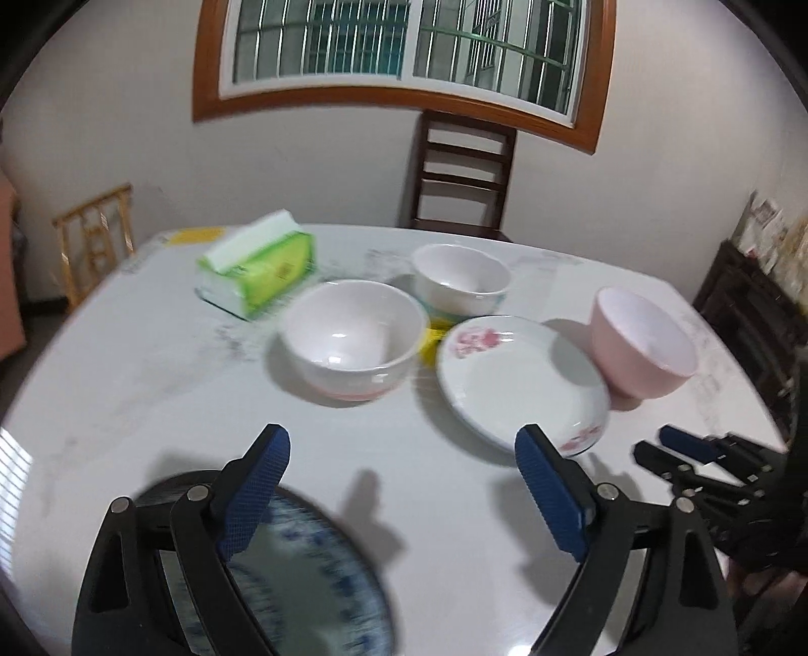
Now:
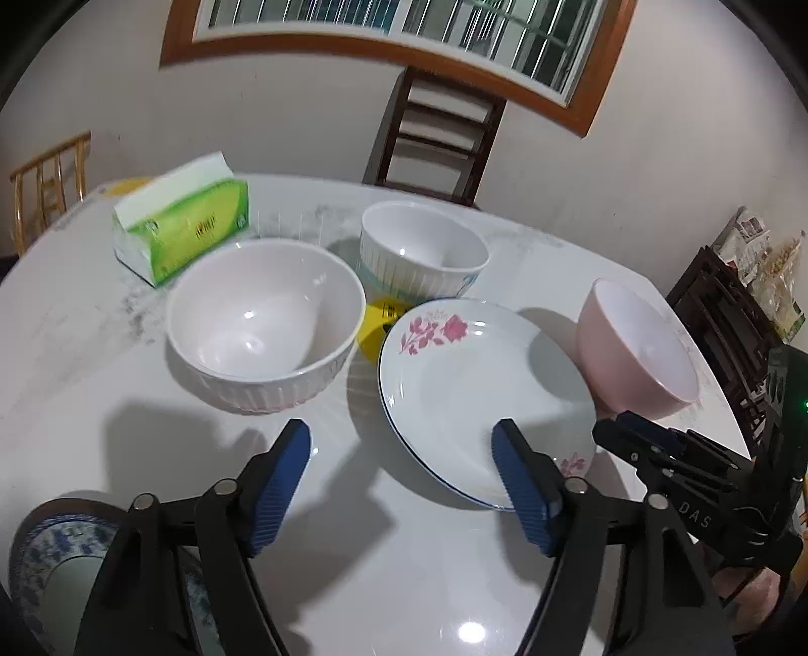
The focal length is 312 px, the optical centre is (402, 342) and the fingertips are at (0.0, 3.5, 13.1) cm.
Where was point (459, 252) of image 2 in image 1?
[489, 279]
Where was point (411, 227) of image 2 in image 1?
[451, 263]
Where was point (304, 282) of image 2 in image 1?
[378, 311]
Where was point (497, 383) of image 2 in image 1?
[525, 377]
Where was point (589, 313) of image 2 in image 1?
[595, 317]
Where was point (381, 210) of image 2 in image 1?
[427, 251]
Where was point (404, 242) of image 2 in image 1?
[446, 275]
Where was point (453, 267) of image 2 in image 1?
[485, 291]
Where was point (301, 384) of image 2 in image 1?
[386, 378]
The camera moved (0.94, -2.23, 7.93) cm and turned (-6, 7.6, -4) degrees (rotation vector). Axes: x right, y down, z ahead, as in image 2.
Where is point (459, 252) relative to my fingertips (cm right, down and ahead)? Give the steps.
Match in image 1: (489, 279)
Lens distortion: small
Corrected for the turn = (489, 279) rotated by (6, -7.6, 4) degrees = (453, 251)
Shift in x = 453 - 459 = -6 px, too small to triangulate
Depth ≈ 29.7 cm
Right of the camera ≈ 5.6 cm
Down from the camera ≈ -8.9 cm
From the fingertips = (right, down, depth) - fingertips = (5.6, -8.9, 29.7) - (0.0, 3.5, 13.1) = (5.6, -12.4, 16.6) cm
Between the fingers? no
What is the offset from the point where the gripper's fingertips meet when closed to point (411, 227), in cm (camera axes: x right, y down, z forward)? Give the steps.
Match in image 1: (451, 263)
Lens distortion: small
Corrected for the turn = (451, 263) rotated by (6, -7.6, 4) degrees = (417, 231)
Shift in x = 417 - 411 = 6 px, too small to triangulate
Depth ≈ 30.0 cm
Right of the camera ≈ 0.9 cm
Down from the camera ≈ -11.6 cm
From the fingertips = (right, down, depth) - fingertips = (0.9, -11.6, 30.0) - (0.0, 3.5, 13.1) = (0.9, -15.1, 16.9) cm
Between the fingers? no
